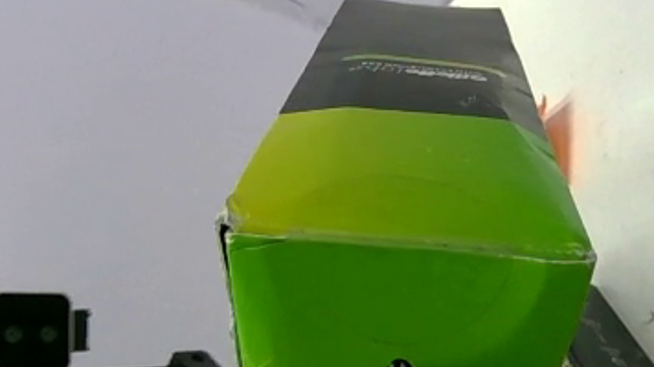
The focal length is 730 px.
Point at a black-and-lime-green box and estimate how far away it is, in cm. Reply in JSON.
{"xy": [401, 219], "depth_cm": 9.8}
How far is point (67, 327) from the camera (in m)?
0.376
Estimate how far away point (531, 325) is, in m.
0.100
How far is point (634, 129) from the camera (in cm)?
44.9
